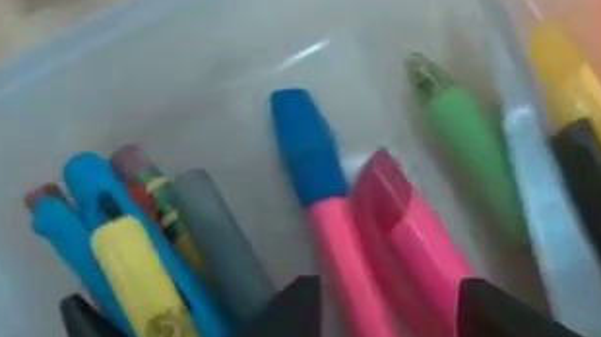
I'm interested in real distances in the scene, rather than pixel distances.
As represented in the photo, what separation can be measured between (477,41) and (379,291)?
61 mm

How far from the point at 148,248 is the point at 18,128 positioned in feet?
0.161

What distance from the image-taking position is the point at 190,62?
5.31 inches

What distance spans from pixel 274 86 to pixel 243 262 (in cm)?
4.3

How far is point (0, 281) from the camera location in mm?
125

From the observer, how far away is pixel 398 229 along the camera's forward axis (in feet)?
0.371

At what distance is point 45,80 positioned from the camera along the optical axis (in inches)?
5.25

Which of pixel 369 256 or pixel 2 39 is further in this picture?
pixel 2 39

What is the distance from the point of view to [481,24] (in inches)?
5.40

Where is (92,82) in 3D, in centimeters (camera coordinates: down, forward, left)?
(-1.8, 13.3, 4.3)

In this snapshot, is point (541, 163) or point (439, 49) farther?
point (439, 49)

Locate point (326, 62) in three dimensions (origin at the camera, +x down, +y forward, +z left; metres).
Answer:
(-0.022, 0.136, -0.006)

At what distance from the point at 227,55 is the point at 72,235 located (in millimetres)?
51

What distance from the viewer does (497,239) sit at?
5.08 inches

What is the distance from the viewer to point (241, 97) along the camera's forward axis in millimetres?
134

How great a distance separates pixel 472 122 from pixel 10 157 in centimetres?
9.3

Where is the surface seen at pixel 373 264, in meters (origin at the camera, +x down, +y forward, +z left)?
(0.018, 0.114, -0.013)

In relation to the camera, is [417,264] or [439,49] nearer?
[417,264]

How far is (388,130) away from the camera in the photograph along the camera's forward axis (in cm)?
13.3

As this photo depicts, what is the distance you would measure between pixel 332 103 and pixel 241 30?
0.025 metres

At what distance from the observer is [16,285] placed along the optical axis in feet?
0.411
